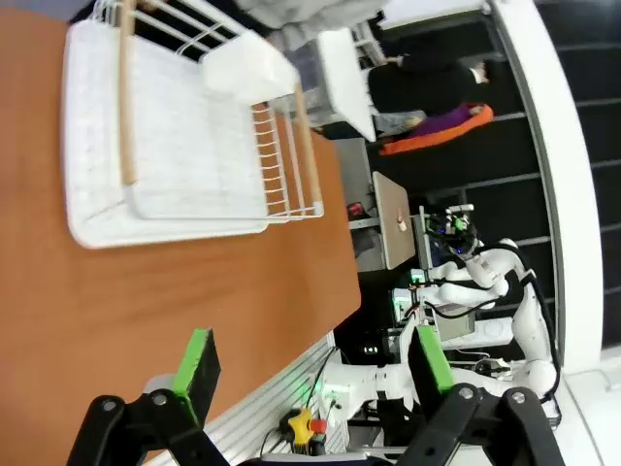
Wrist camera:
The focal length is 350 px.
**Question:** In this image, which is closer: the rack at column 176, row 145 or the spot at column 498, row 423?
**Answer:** the spot at column 498, row 423

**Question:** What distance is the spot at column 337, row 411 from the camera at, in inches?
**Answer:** 38.9 inches

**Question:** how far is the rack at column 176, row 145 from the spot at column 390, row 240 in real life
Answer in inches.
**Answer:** 67.0 inches

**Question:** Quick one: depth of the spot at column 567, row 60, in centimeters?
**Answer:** 329.6 centimeters

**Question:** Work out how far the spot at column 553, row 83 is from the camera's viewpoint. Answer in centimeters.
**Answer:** 343.8 centimeters

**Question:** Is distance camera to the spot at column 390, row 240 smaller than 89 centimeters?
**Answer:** no

